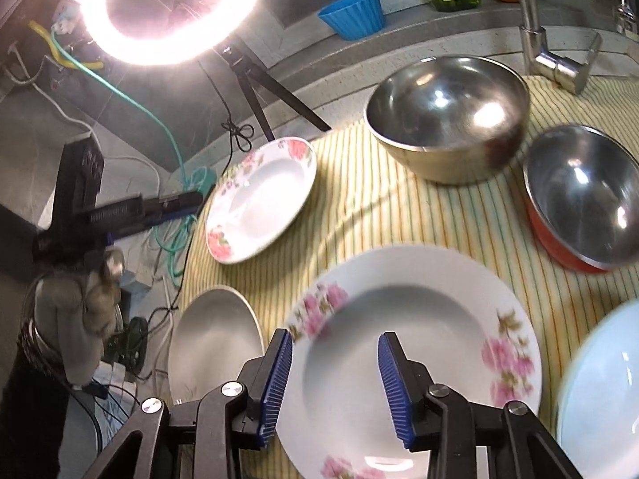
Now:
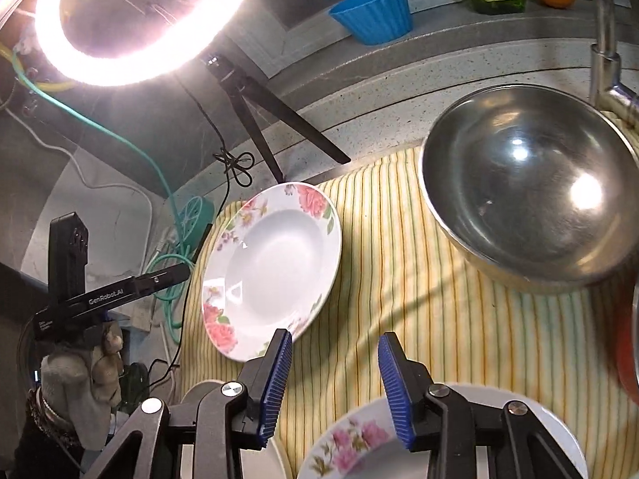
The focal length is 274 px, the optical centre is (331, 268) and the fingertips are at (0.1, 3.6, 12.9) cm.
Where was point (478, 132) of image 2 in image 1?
[409, 89]
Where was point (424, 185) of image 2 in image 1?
[370, 124]
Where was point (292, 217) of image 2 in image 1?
[282, 163]
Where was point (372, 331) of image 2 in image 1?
[337, 228]
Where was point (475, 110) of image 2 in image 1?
[406, 75]
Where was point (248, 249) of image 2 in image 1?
[247, 187]
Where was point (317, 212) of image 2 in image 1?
[301, 155]
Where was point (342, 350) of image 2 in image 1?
[315, 246]
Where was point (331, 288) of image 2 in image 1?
[308, 202]
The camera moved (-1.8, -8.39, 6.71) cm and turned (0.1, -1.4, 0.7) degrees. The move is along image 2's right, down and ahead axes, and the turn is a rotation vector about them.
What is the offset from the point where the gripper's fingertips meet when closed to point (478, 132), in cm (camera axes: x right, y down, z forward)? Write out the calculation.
Match in image 1: (409, 89)
Lens distortion: too large to triangulate
Estimated depth ≈ 15.2 cm
Right of the camera ≈ 10.1 cm
Down from the camera ≈ -9.4 cm
Offset = (right, down, depth) − fingertips = (10.1, -9.4, 15.2) − (0.1, 3.6, 12.9) = (10.0, -13.0, 2.3) cm
Is that point where the fingertips would close? no
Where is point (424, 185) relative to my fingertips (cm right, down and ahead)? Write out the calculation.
Match in image 1: (370, 124)
Lens distortion: too large to triangulate
Estimated depth ≈ 13.7 cm
Right of the camera ≈ 5.0 cm
Down from the camera ≈ -4.5 cm
Offset = (right, down, depth) − fingertips = (5.0, -4.5, 13.7) − (0.1, 3.6, 12.9) = (4.9, -8.1, 0.8) cm
Is that point where the fingertips would close? no
